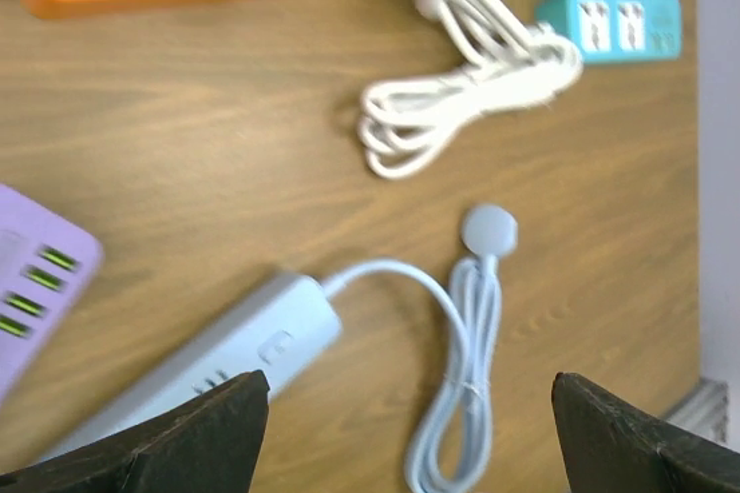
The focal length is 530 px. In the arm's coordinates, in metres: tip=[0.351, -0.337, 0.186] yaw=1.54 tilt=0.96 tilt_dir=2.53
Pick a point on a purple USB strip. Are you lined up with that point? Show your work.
Purple USB strip: pixel (47, 257)
Going straight down, the gripper lands at: (245, 329)
Gap right in the image: about -0.077 m
Gap up in the image: about 0.037 m
Image right, in the arm's axes = (cos(yaw), sin(yaw)) = (cos(1.54), sin(1.54)) = (0.031, 1.000)
Image up, in the arm's axes = (-sin(yaw), cos(yaw)) = (-1.000, 0.031)
Move = gap right * image right + gap up * image up = -0.077 * (0.031, 1.000) + 0.037 * (-1.000, 0.031) = (-0.039, -0.076) m
Goal = tip + move = (0.351, -0.337) + (-0.039, -0.076) = (0.312, -0.413) m
Length of the move = sqrt((-0.039)^2 + (-0.076)^2) = 0.085 m
Lined up (within 0.02 m)? 0.085 >= 0.02, so no
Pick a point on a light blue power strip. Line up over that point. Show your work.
Light blue power strip: pixel (612, 30)
Going straight down, the gripper lands at: (245, 329)
Gap right in the image: about 0.290 m
Gap up in the image: about 0.207 m
Image right, in the arm's axes = (cos(yaw), sin(yaw)) = (cos(1.54), sin(1.54)) = (0.031, 1.000)
Image up, in the arm's axes = (-sin(yaw), cos(yaw)) = (-1.000, 0.031)
Move = gap right * image right + gap up * image up = 0.290 * (0.031, 1.000) + 0.207 * (-1.000, 0.031) = (-0.198, 0.296) m
Goal = tip + move = (0.351, -0.337) + (-0.198, 0.296) = (0.153, -0.041) m
Length of the move = sqrt((-0.198)^2 + 0.296^2) = 0.356 m
Lined up to begin with (within 0.02 m)? 0.356 >= 0.02, so no
